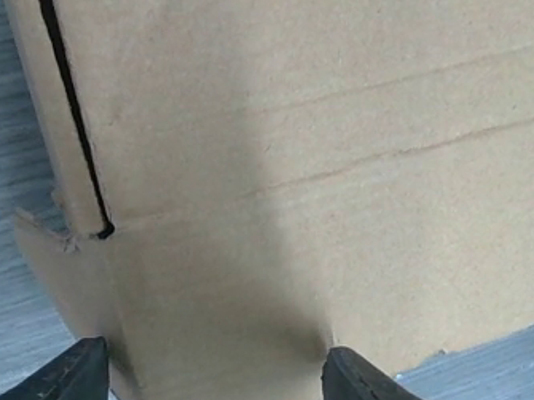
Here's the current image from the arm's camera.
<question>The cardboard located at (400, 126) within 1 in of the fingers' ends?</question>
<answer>No</answer>
